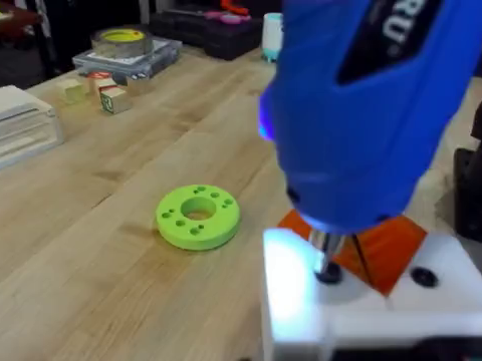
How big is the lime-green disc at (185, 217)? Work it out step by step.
Real span ~ 8.6 cm
Edges: (156, 217), (239, 217)
Span in pixels = 239 - 156 = 83 px
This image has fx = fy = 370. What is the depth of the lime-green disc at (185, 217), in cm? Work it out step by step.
Distance = focal length * real span / span in pixels = 370 * 8.6 / 83 = 38.3 cm
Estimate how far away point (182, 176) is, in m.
0.467
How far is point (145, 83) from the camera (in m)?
0.640
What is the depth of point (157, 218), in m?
0.378
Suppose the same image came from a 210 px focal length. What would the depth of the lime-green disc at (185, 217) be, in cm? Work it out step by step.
Distance = focal length * real span / span in pixels = 210 * 8.6 / 83 = 21.8 cm
